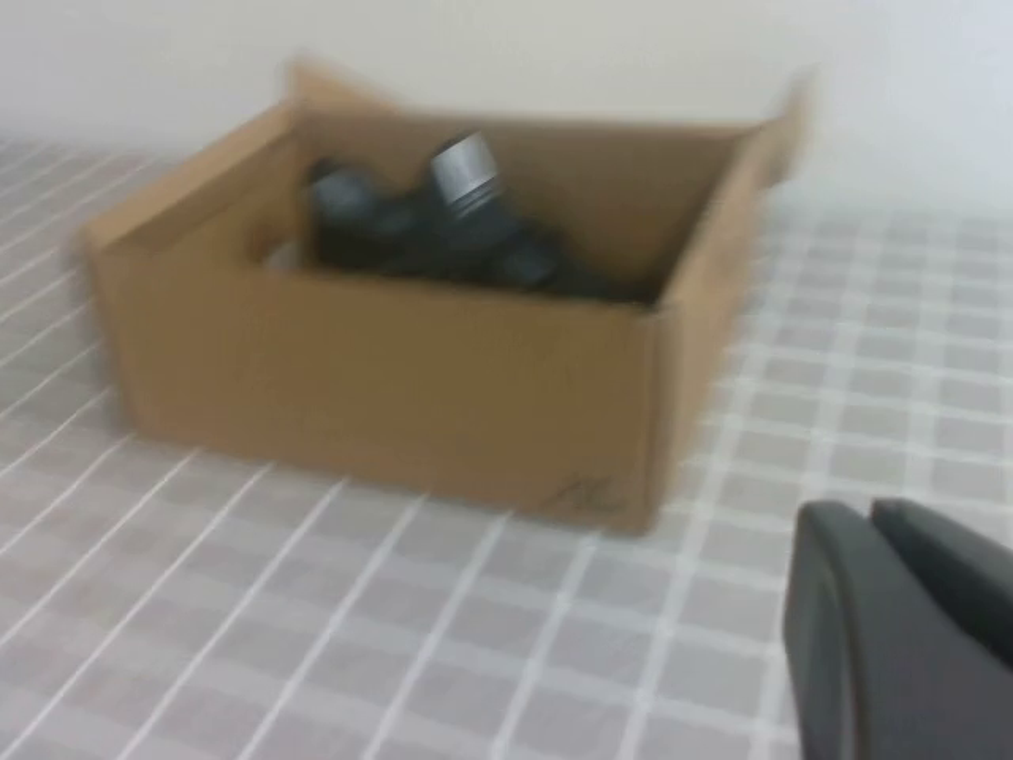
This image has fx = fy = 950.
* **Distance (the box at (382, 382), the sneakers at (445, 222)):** 136 millimeters.
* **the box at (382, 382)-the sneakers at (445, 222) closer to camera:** The box.
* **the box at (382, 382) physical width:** 349 millimeters.
